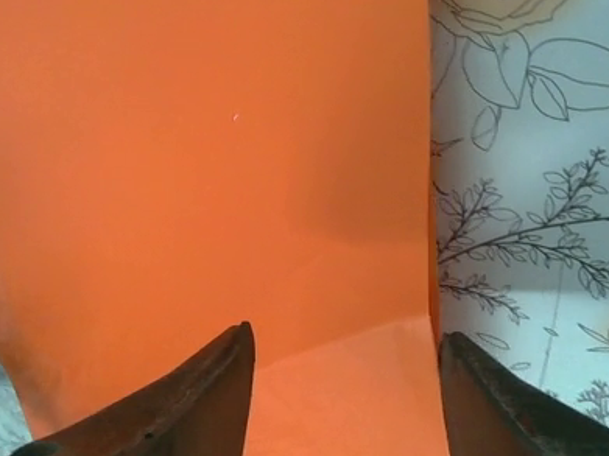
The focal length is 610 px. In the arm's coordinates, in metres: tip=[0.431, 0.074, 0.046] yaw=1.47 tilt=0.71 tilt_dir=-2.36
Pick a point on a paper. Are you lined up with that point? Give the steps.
Paper: pixel (164, 97)
Spot straight below the gripper: (401, 297)
Offset right in the image ≈ -0.083 m
Offset up in the image ≈ 0.047 m
Image right, in the arm's axes = (cos(yaw), sin(yaw)) = (cos(1.47), sin(1.47)) = (0.101, 0.995)
Image up, in the arm's axes = (-sin(yaw), cos(yaw)) = (-0.995, 0.101)
Move = offset right × image right + offset up × image up = -0.083 × (0.101, 0.995) + 0.047 × (-0.995, 0.101) = (-0.055, -0.078) m
Goal = tip + move = (0.431, 0.074) + (-0.055, -0.078) = (0.376, -0.004) m
Length of the move = √((-0.055)² + (-0.078)²) = 0.095 m
Lined up (within 0.02 m)? 0.095 ≥ 0.02, so no
